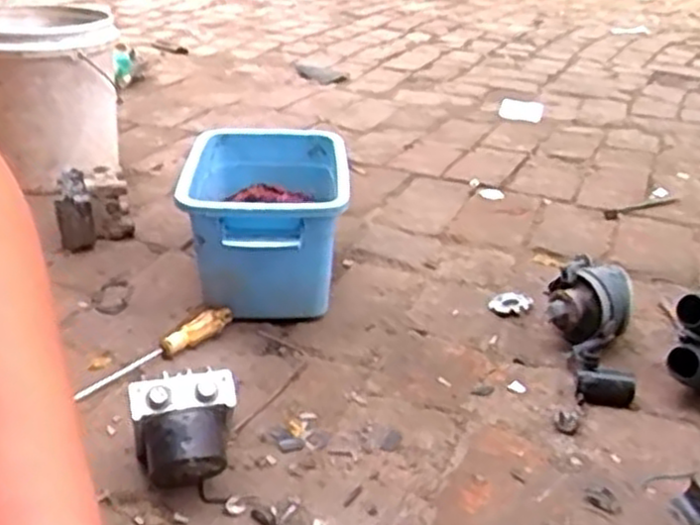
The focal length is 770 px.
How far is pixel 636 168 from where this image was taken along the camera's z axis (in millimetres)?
1417

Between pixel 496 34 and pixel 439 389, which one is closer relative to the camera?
pixel 439 389

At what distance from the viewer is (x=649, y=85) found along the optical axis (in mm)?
2012

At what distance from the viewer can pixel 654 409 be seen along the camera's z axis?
79.1cm

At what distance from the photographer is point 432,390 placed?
0.825 meters

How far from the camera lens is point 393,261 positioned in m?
1.095

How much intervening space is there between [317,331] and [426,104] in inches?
41.25

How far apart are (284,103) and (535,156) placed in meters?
0.653

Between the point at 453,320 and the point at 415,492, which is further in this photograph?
the point at 453,320

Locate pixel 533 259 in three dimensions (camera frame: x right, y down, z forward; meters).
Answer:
(0.264, -0.005, 1.099)

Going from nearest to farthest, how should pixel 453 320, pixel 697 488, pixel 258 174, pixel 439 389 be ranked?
pixel 697 488
pixel 439 389
pixel 453 320
pixel 258 174

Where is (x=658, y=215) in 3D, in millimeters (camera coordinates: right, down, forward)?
(506, -77, 1245)

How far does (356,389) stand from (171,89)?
4.340ft

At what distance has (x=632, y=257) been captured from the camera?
3.606ft

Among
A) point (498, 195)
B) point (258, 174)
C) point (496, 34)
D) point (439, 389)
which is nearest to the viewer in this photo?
point (439, 389)

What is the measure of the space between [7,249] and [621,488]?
545mm

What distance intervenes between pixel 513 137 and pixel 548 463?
1060 mm

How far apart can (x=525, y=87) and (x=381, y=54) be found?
1.622 feet

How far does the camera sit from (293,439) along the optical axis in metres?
0.754

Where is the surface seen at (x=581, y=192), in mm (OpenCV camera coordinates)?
(407, -123, 1339)

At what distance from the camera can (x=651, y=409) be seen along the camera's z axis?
79.1cm

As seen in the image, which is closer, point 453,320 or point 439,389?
point 439,389

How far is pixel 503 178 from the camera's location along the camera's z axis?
1431 millimetres
